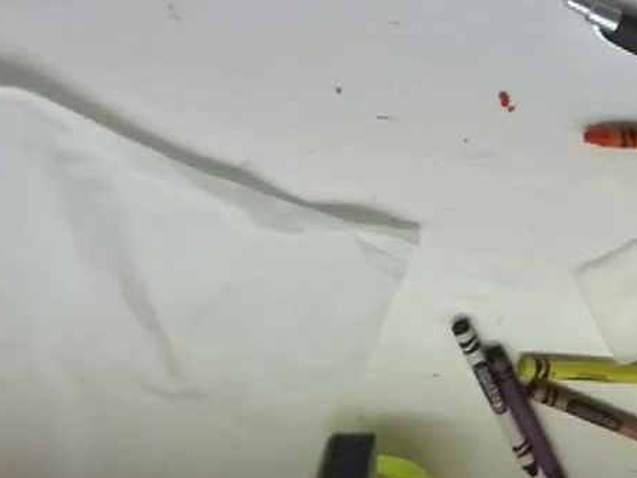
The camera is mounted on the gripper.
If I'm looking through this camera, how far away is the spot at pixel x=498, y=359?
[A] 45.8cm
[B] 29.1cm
A
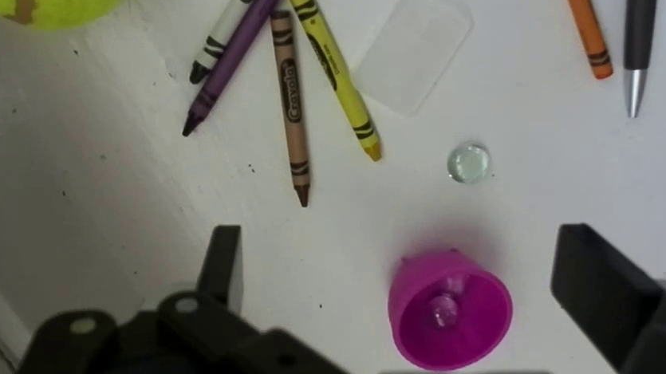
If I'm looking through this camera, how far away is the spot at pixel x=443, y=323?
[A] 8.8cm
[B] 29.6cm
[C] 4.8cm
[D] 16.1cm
B
